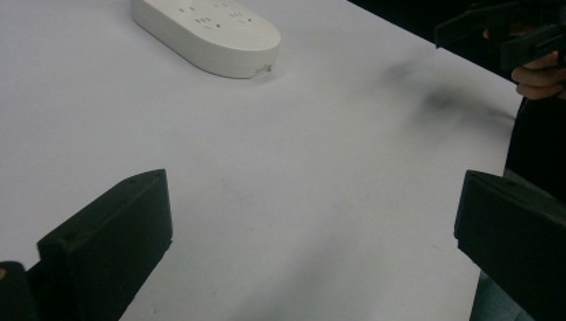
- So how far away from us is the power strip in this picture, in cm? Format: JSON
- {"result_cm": 26.7}
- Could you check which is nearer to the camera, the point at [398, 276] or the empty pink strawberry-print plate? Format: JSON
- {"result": null}
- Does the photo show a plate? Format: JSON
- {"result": false}
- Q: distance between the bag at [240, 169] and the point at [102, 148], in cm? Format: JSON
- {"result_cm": null}
